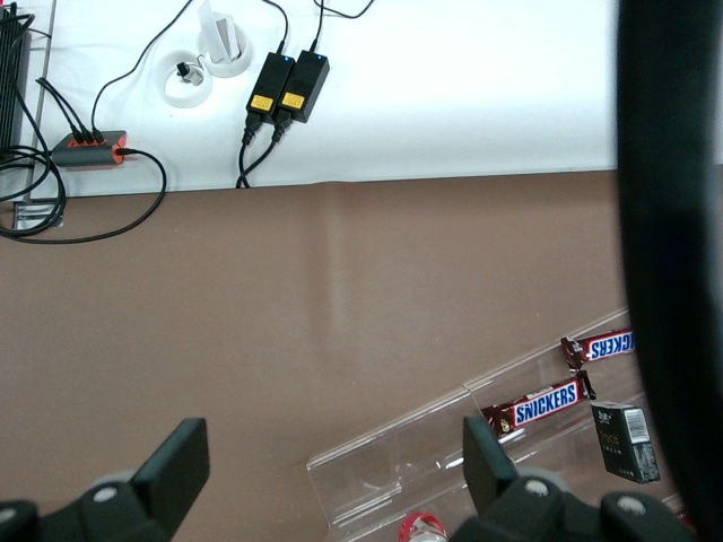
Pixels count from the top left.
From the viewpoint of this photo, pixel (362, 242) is 63.2 cm away.
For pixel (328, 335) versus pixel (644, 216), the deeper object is pixel (328, 335).
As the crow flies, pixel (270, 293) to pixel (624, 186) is 50.6 cm.
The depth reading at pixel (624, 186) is 62.1 cm.
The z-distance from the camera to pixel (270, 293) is 60.6 cm.
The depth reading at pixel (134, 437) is 56.1 cm.
